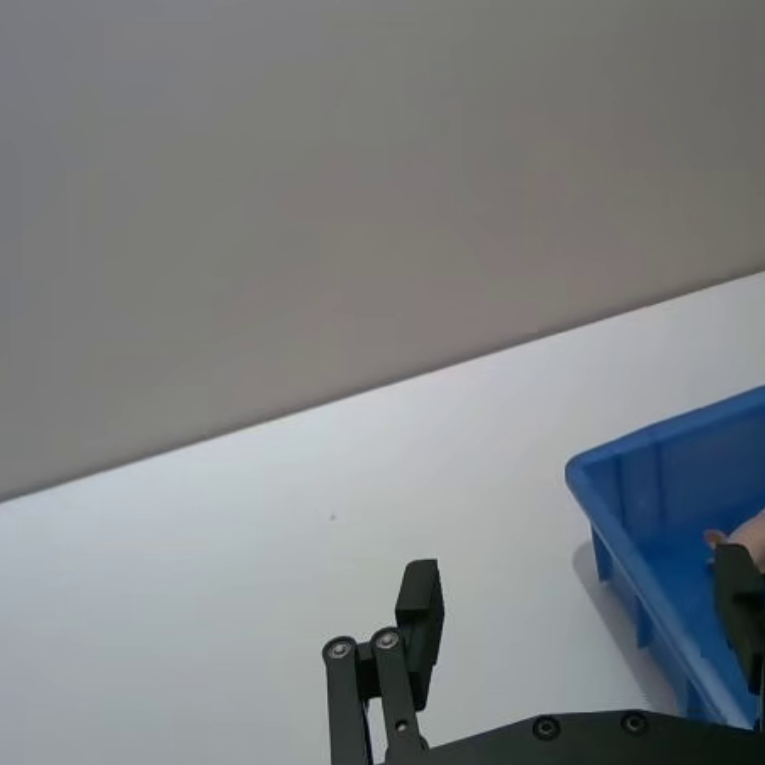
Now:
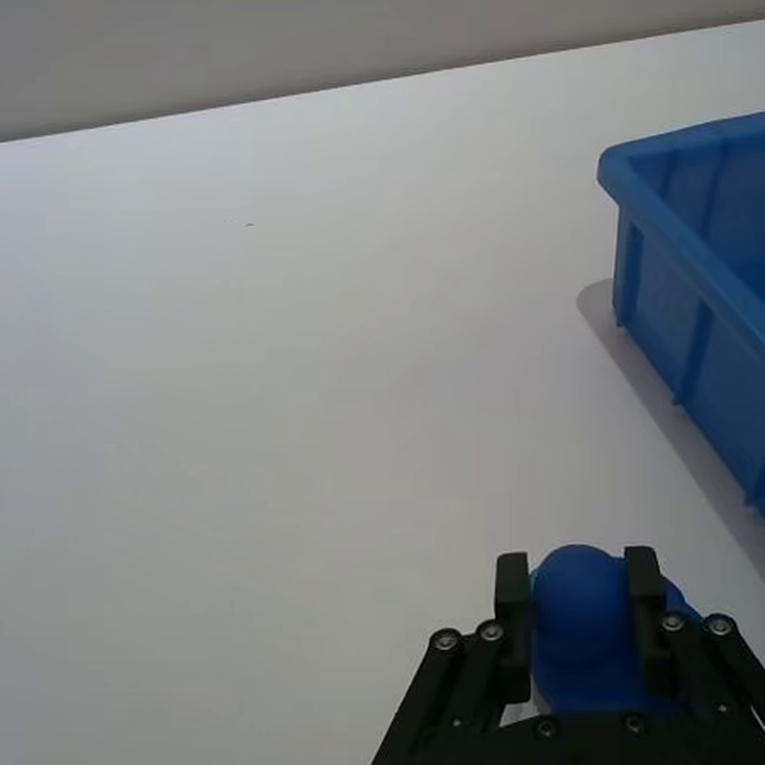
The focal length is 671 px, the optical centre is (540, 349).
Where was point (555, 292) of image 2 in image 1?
[555, 552]
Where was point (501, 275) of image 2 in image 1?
[514, 540]
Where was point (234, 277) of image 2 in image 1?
[321, 555]
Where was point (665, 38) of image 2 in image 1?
[657, 304]
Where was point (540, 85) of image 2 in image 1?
[554, 362]
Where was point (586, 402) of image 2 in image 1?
[573, 648]
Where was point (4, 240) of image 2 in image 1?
[165, 535]
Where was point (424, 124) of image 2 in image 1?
[463, 407]
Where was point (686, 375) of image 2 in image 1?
[640, 626]
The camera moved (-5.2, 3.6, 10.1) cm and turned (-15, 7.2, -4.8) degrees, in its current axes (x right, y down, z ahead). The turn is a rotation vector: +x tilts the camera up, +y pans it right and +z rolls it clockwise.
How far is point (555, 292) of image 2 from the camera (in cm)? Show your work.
Match in image 1: (555, 552)
Lens distortion: small
Corrected for the turn = (555, 552) rotated by (15, -7.2, 4.8) degrees = (462, 368)
Disparity in x = 462 − 555 = -93 px
Pixels from centre = 462 − 540 = -78 px
Depth = (focal length × move right − pixels from centre × move ahead) / disparity = (671 × (-5.2) − (-78) × 10.1) / (-93) = (-3489.2 − (-787.8)) / (-93) = -2701.4 / (-93) = 29.0 cm
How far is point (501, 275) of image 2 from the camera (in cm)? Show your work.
Match in image 1: (514, 540)
Lens distortion: small
Corrected for the turn = (514, 540) rotated by (15, -7.2, 4.8) degrees = (423, 354)
Disparity in y = 354 − 275 = 79 px
Pixels from centre = 354 − 349 = 5 px
Depth = (focal length × move down − pixels from centre × move ahead) / disparity = (671 × 3.6 − 5 × 10.1) / 79 = (2415.6 − 50.5) / 79 = 2365.1 / 79 = 29.9 cm
